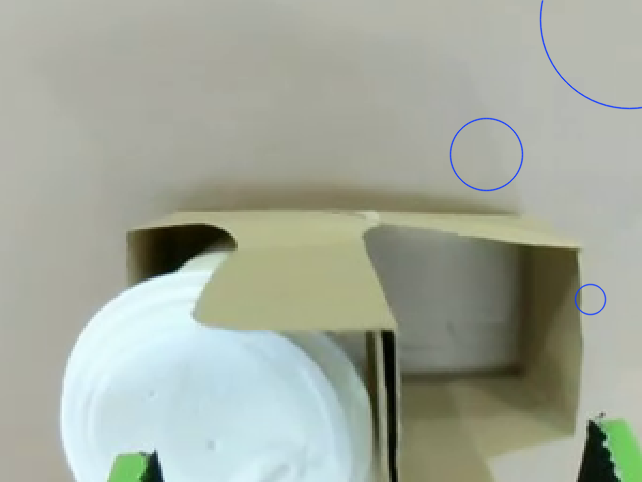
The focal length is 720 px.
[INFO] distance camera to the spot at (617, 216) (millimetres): 358
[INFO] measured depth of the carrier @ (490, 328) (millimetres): 366
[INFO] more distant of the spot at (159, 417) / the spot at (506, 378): spot at (506, 378)
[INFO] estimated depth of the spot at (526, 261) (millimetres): 360
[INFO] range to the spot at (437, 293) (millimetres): 364
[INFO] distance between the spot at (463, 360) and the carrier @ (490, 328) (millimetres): 22
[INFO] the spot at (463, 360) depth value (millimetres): 368
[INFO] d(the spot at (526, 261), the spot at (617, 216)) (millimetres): 56
